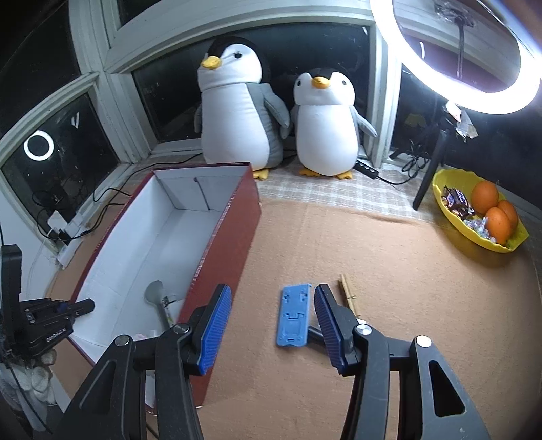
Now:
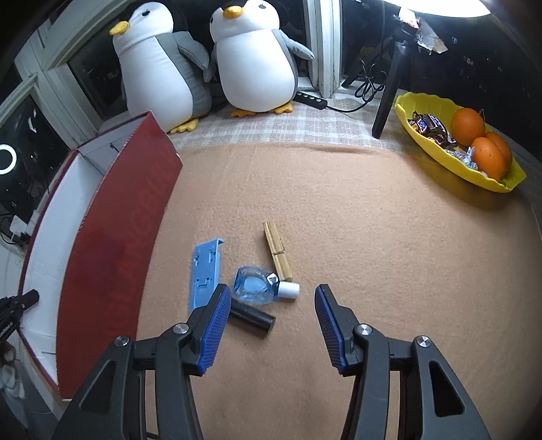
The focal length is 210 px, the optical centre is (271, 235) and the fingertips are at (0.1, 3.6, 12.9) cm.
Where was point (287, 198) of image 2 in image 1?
[354, 256]
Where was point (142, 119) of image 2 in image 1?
[243, 169]
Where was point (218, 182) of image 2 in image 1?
[297, 235]
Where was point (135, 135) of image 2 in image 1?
[240, 184]
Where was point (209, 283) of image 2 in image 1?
[301, 317]
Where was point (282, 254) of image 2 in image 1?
[354, 299]
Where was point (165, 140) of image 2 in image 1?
[255, 190]
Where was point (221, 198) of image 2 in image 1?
[301, 250]
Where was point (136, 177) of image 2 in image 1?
[239, 222]
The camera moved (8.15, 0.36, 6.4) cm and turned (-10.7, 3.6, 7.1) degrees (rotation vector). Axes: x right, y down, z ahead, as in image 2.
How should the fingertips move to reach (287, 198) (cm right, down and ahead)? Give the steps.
Match in image 1: (354, 256)
Lens distortion: too large to triangulate
Depth by eye: about 22.3 cm
Right of the camera = (x - centre x) * depth / focal length = (287 - 271) * 22.3 / 210 = 1.7 cm
Down from the camera = (y - centre y) * depth / focal length = (198 - 235) * 22.3 / 210 = -3.9 cm
From the fingertips = (right, down, depth) - fingertips = (1.7, -3.9, 22.3) - (0.1, 3.6, 12.9) = (1.6, -7.5, 9.4) cm
Would closing now pinch that exact spot? no
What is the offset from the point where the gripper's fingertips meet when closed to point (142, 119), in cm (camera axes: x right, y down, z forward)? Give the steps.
Match in image 1: (243, 169)
Lens distortion: too large to triangulate
Depth by eye: about 18.9 cm
Right of the camera: about -15.7 cm
Down from the camera: about -14.0 cm
From the fingertips = (right, down, depth) - fingertips = (-15.7, -14.0, 18.9) - (0.1, 3.6, 12.9) = (-15.8, -17.6, 6.0) cm
Would closing now pinch that exact spot? no
